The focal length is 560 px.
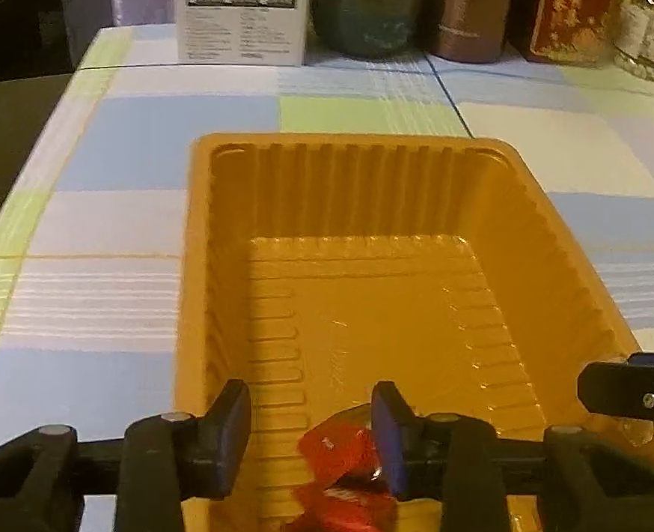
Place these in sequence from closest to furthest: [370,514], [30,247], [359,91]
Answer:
1. [370,514]
2. [30,247]
3. [359,91]

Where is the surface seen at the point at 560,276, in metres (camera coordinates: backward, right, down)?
(-0.293, 0.130, 0.006)

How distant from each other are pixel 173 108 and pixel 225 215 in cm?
21.0

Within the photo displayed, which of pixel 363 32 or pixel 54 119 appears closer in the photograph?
pixel 54 119

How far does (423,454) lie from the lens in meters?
0.10

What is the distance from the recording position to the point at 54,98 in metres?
0.74

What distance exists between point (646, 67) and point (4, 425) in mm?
788

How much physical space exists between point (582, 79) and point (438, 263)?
1.341ft

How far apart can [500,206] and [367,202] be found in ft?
0.29

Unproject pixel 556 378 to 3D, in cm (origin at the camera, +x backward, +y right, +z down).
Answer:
(-28.2, 12.5, 6.1)

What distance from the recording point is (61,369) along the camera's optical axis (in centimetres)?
28.0

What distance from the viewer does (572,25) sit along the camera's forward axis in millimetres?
589

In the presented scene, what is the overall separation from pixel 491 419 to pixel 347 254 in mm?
143

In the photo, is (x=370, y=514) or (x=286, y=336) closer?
(x=370, y=514)

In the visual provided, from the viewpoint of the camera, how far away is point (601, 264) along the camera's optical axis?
37.6 cm

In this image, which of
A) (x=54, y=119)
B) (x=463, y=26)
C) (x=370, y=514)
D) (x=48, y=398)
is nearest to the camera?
(x=370, y=514)

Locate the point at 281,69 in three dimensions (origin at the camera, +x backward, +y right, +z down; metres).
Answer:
(-0.551, -0.046, -0.202)

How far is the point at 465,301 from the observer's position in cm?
34.3

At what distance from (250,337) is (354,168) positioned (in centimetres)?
12.6

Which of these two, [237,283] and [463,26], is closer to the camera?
[237,283]

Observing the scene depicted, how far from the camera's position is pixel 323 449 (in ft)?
0.78

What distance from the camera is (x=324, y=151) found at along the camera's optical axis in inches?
13.52

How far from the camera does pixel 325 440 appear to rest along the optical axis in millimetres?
240
